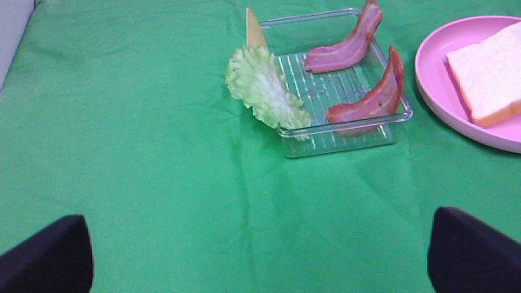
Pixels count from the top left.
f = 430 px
Question: Determine whether the plate at (x=516, y=134) is within 90 centimeters of the end-effector fingertips. True or false?
Answer: true

Question: Is the lettuce at (x=255, y=82) inside 50 centimeters of the manipulator's finger tips? True or false?
Answer: true

